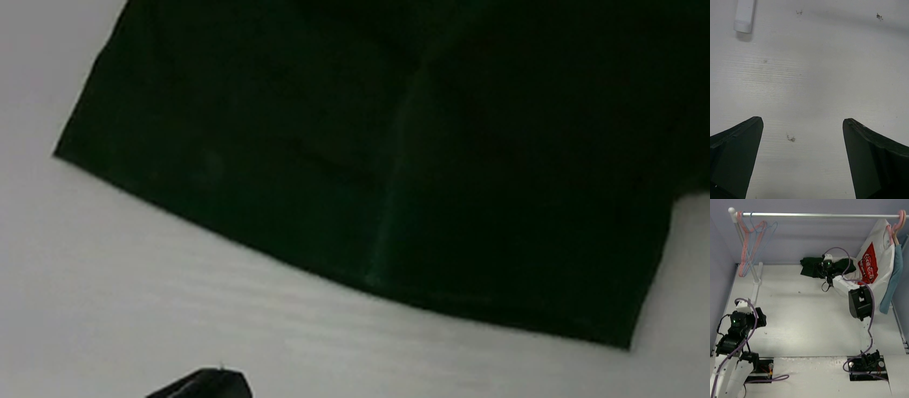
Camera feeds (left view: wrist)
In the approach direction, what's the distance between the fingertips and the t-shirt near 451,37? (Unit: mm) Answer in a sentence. In the gripper's forward direction, the gap from the tips to the t-shirt near 451,37 measures 86 mm.
